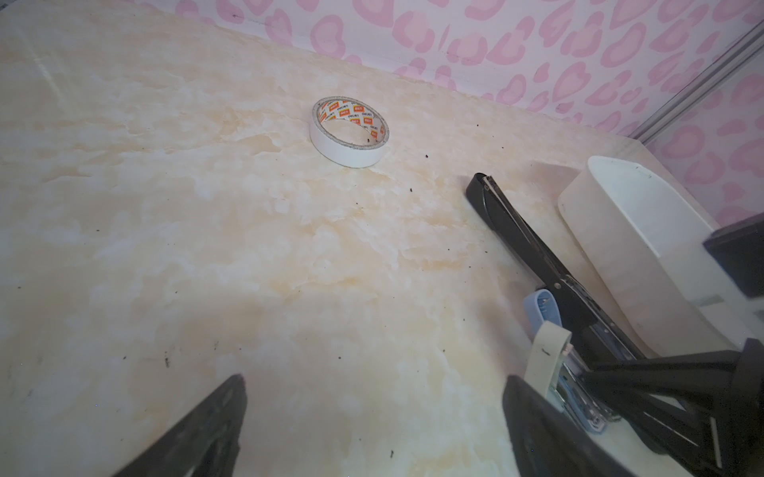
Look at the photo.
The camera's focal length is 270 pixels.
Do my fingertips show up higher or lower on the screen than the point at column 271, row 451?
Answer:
higher
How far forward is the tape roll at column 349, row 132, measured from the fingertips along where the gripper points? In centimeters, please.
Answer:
29.6 cm
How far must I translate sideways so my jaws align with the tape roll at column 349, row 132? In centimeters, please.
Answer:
2.4 cm left
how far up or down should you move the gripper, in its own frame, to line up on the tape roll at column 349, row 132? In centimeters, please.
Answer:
4.8 cm up
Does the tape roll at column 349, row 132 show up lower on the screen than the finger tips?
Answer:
no
